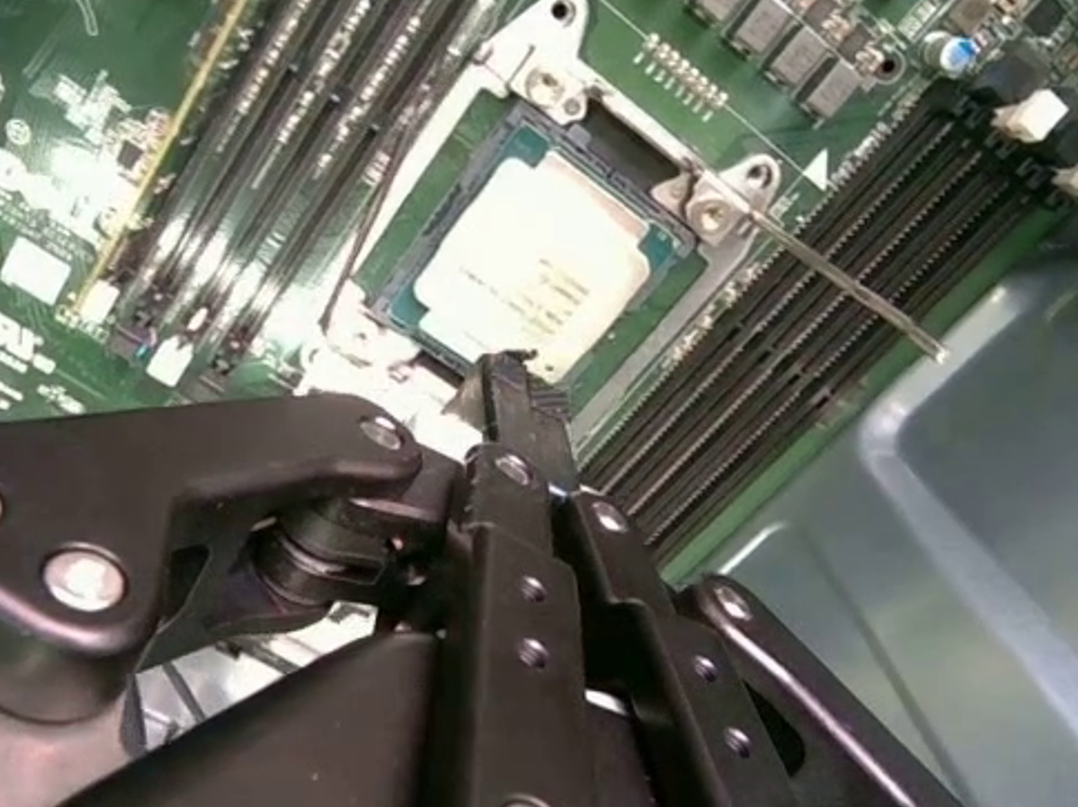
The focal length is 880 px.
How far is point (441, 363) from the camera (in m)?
0.212
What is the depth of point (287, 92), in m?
0.184
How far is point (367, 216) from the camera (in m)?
0.197
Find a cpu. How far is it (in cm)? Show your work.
Pixel: (536, 261)
Endpoints: (469, 359), (601, 188)
Size in pixels = √((601 - 469)² + (359 - 188)²) = 216 px
Actual size ≈ 4.8 cm
Distance = focal length · actual size / size in pixels = 880 · 4.8 / 216 = 19.6 cm
